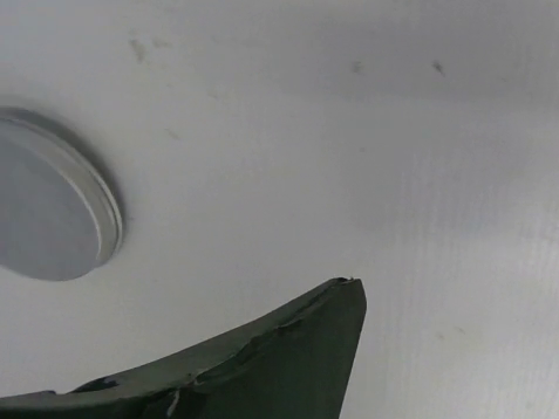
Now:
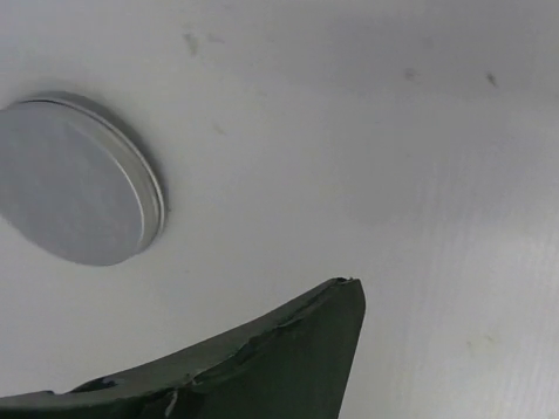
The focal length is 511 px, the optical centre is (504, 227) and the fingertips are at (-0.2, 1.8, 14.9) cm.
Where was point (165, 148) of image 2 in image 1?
[117, 157]
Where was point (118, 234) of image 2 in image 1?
[78, 248]
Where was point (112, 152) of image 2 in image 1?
[56, 162]
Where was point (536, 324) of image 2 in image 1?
[508, 313]
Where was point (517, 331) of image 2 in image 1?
[490, 322]
